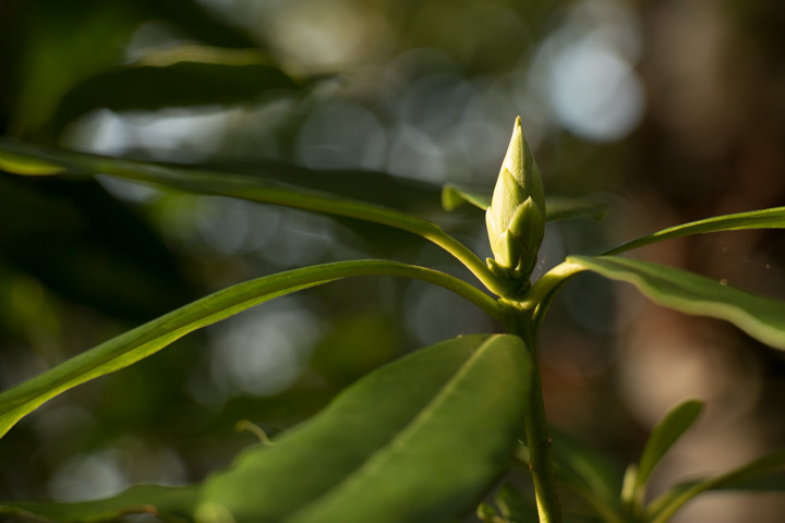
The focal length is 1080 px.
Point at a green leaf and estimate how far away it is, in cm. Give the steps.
Location: (177, 81)
Endpoints: (61, 100), (286, 74)
Apparent span = sqrt((286 - 61)**2 + (100 - 74)**2) = 226 px
Physical span ~ 7.0 cm
Depth = focal length * physical span / apparent span = 1080 * 7.0 / 226 = 33.5 cm
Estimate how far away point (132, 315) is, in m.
0.373
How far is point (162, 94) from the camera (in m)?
0.341
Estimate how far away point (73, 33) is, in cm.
38.4
